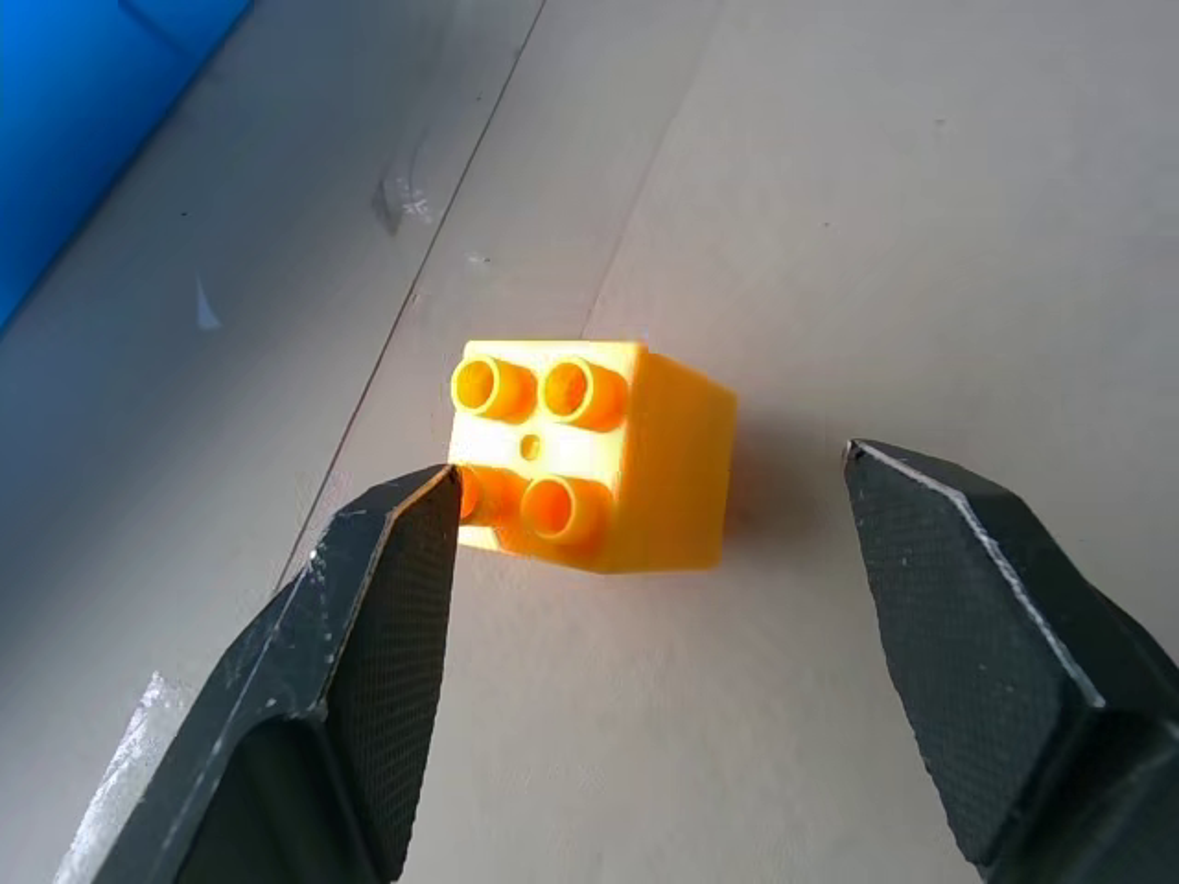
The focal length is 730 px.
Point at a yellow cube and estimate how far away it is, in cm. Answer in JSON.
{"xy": [592, 446], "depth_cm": 10.1}
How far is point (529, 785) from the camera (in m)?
0.12
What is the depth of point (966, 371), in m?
0.11
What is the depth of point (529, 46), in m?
0.15
